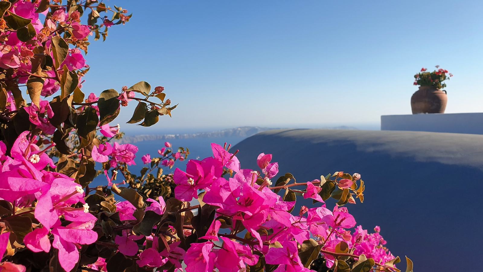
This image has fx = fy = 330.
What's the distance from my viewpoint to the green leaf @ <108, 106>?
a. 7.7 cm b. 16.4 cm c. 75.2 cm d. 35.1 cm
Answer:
d
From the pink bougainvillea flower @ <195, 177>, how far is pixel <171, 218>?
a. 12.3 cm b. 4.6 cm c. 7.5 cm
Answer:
b
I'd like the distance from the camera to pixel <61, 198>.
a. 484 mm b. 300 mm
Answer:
b
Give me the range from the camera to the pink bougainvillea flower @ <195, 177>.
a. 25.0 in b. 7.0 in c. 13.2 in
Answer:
c
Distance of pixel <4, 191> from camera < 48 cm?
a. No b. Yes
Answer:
b
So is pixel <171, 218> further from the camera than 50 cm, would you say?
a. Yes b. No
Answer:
b
